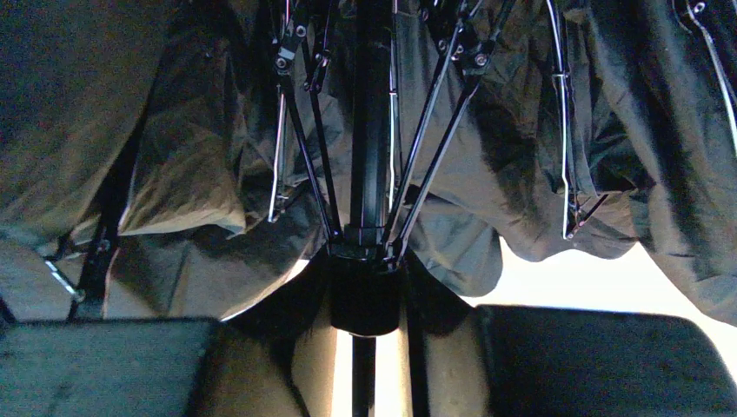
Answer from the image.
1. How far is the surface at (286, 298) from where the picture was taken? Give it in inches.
The surface at (286, 298) sits about 3.5 in away.
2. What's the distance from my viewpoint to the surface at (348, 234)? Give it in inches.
I'd say 4.4 in.
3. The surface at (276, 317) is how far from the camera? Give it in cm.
7.6 cm.
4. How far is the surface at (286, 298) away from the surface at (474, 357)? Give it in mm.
approx 57 mm
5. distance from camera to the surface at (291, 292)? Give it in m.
Looks like 0.094 m.
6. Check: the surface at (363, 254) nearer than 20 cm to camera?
Yes
